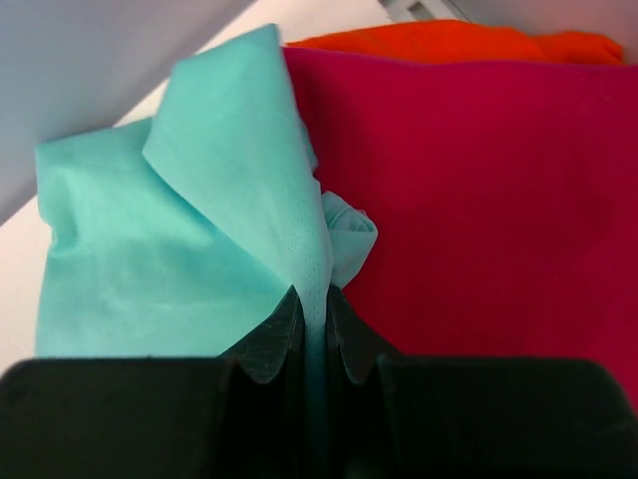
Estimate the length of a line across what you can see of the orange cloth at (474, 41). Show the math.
Real size ≈ 15.9 cm
Edge pixels: (303, 39), (615, 43)
Size in the image = √((615 - 303)² + (43 - 39)²) = 312 px
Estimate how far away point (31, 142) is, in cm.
24.8
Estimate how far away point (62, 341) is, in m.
0.22
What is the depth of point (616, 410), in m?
0.03
